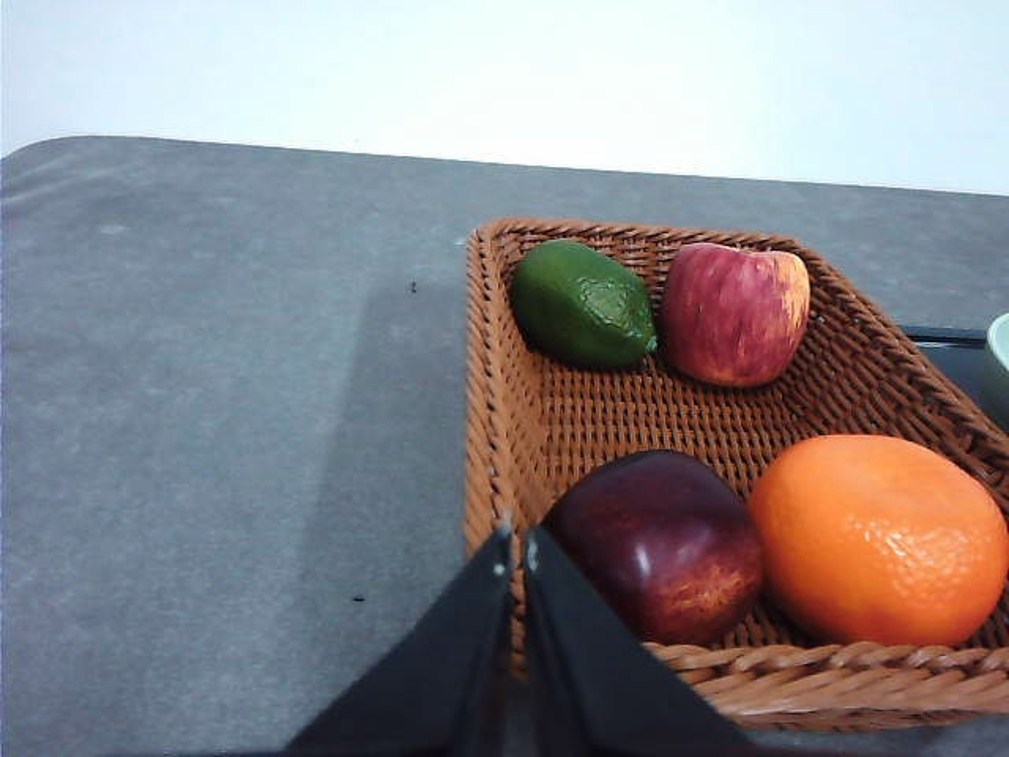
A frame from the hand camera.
Would the orange fruit seen at x=885, y=540 take up more of the picture if it were relocated to the apple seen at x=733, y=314's position?
=> no
Numbering the items starting from the image's right edge, which gets number 1, the green fruit seen at x=579, y=306 or the apple?
=> the apple
Suppose the orange fruit seen at x=885, y=540 were placed in the apple's spot. Would it appear larger in the camera image than it does now?
=> no
Sweeping a sheet leftward across the whole view, which ends up covered first: the green fruit seen at x=579, y=306 or the apple?
=> the apple
